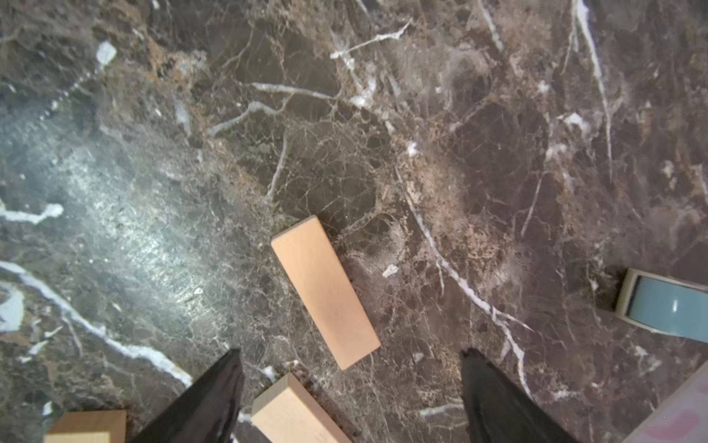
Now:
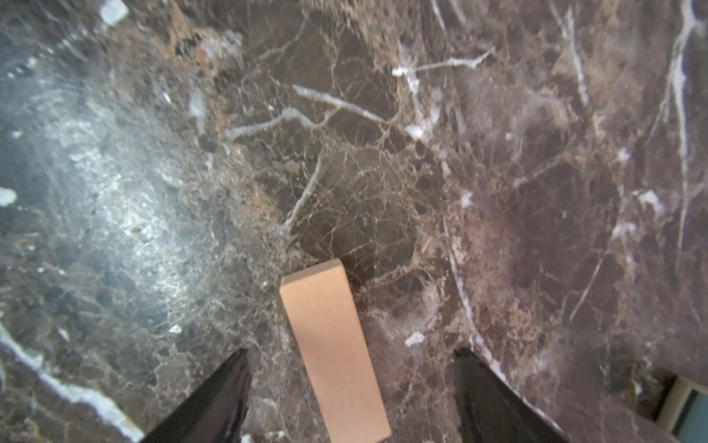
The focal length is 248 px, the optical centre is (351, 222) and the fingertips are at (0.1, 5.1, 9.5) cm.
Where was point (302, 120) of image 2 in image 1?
[265, 109]
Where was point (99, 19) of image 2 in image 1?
[96, 62]
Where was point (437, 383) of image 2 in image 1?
[415, 304]
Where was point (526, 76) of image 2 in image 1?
[444, 36]
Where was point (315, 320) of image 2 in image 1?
[302, 263]
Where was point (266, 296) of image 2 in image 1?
[264, 254]
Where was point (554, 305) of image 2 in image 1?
[505, 225]
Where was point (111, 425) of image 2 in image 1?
[165, 371]
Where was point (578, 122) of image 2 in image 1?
[497, 66]
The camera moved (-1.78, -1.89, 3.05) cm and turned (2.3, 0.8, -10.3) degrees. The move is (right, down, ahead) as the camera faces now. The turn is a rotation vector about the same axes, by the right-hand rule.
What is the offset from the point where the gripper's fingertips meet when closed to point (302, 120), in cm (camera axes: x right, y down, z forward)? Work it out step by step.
Same point in image 1: (265, 109)
Lens distortion: small, but non-square pixels can throw off triangulation
Depth ≈ 11.1 cm
Right of the camera ≈ -2.2 cm
Down from the camera ≈ -4.3 cm
Offset = (right, down, depth) − fingertips = (-2.2, -4.3, 11.1) − (0.1, 5.1, 9.5) = (-2.3, -9.4, 1.6) cm
Between the fingers? no
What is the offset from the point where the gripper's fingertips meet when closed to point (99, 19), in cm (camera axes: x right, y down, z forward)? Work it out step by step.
Same point in image 1: (96, 62)
Lens distortion: small, but non-square pixels can throw off triangulation
Depth ≈ 9.3 cm
Right of the camera ≈ -9.5 cm
Down from the camera ≈ -7.1 cm
Offset = (right, down, depth) − fingertips = (-9.5, -7.1, 9.3) − (0.1, 5.1, 9.5) = (-9.6, -12.2, -0.2) cm
Between the fingers? no
